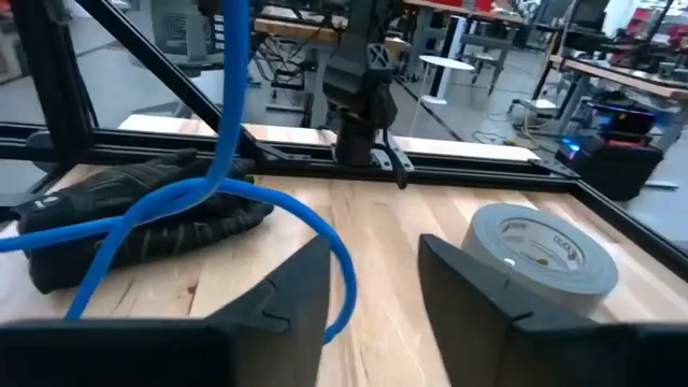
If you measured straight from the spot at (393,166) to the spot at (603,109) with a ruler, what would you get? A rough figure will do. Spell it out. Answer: Two thousand nine hundred fifty-six millimetres
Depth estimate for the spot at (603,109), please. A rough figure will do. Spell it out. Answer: Two thousand six hundred fifty-two millimetres
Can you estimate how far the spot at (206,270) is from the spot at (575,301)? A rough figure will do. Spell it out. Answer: Three hundred twenty-two millimetres
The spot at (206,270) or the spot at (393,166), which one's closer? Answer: The spot at (206,270)
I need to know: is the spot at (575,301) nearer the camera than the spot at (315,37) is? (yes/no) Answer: Yes
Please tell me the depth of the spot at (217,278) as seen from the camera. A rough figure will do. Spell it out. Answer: Three hundred eight millimetres
